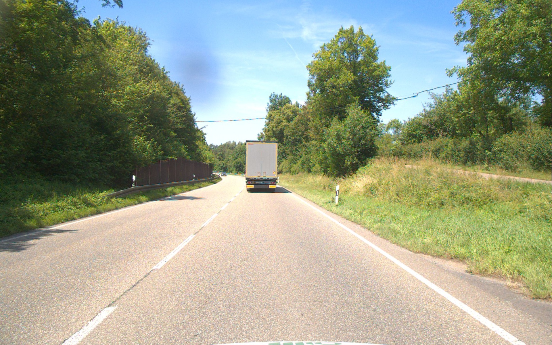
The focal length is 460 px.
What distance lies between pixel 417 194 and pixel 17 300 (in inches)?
655

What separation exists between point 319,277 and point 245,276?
110cm

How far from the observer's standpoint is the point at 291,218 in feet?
51.2

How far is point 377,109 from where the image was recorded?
53877 millimetres

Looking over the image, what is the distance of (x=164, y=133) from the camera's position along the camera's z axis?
168ft

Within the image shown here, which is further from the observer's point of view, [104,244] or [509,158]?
[509,158]

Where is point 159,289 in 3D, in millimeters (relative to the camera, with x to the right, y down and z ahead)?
(-1594, 1504, 6117)

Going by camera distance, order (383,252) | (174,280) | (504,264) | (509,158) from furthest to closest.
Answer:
(509,158) → (383,252) → (504,264) → (174,280)

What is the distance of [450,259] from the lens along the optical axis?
843cm

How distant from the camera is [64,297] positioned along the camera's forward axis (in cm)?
570

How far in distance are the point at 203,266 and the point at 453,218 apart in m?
6.04

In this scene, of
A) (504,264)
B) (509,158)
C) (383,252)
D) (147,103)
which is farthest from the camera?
(147,103)

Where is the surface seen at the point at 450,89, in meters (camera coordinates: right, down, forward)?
(14.77, -6.61, 40.20)

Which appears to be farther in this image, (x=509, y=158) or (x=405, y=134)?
(x=405, y=134)

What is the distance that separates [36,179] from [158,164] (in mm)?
17625

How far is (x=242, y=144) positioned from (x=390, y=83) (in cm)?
2042

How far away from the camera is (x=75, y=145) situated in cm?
2479

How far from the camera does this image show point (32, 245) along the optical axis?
381 inches

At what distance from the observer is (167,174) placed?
142ft

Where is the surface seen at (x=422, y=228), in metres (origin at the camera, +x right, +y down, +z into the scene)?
(3.34, 1.32, 10.90)

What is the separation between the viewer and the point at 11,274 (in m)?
6.87

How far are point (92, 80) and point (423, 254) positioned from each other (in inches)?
956

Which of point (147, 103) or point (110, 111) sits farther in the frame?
point (147, 103)
